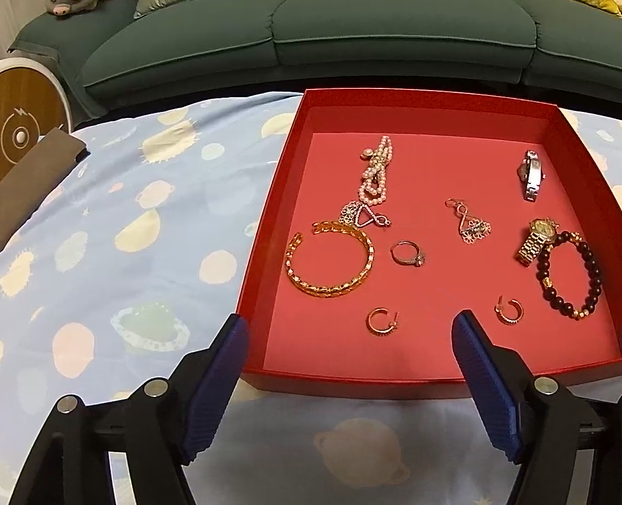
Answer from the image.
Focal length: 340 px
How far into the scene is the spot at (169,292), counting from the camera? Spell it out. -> Two hundred thirty-four millimetres
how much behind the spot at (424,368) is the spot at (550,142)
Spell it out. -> Seventy millimetres
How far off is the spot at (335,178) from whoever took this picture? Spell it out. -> Two hundred seventy-three millimetres
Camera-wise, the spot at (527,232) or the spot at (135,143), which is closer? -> The spot at (527,232)
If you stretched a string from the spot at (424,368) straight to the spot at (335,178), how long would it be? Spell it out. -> One hundred sixty-six millimetres
